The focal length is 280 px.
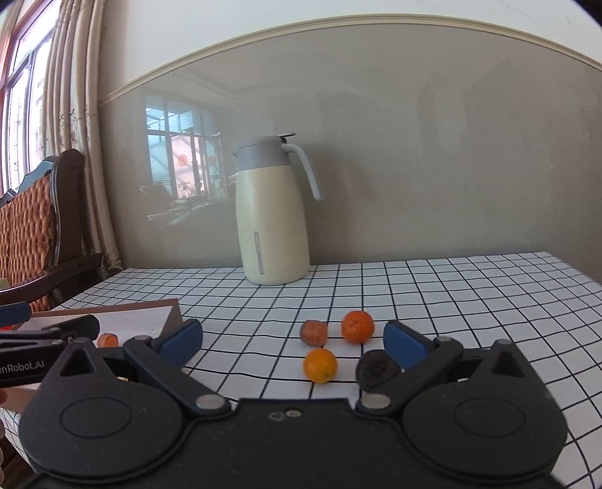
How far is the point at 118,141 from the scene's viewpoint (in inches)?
26.61

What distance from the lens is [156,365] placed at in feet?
0.226

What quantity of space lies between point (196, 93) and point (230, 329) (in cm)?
57.3

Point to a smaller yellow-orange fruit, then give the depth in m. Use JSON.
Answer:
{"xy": [320, 365], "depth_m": 0.249}

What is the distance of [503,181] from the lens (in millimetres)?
483

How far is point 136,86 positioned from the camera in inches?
24.17

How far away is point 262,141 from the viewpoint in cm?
46.3

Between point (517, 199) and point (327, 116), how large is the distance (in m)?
0.475

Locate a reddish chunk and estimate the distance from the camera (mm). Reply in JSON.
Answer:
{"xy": [314, 332], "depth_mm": 312}

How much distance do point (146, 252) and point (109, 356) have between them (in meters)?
0.774

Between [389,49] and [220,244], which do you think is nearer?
[389,49]

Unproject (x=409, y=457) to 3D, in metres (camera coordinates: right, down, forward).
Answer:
(0.021, 0.038, 0.039)

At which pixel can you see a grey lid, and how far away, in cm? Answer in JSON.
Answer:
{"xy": [261, 154], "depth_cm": 46.9}

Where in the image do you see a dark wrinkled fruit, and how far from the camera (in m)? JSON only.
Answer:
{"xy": [377, 369], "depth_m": 0.226}

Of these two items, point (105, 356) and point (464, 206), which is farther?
point (464, 206)

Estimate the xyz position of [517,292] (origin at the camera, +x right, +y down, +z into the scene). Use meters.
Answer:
(0.362, 0.060, 0.346)

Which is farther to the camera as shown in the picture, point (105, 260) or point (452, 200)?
point (105, 260)

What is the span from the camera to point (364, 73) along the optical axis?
0.497 meters

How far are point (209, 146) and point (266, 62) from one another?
244 mm

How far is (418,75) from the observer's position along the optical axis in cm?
46.9

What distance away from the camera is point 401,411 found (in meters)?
0.055
